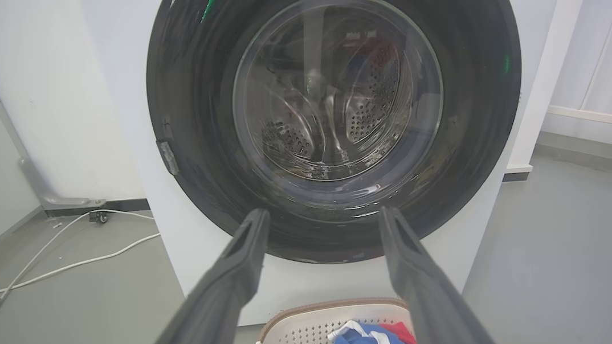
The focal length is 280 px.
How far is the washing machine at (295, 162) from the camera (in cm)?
44.8
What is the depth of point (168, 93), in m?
0.33
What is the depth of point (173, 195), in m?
0.43
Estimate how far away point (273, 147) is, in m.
0.45
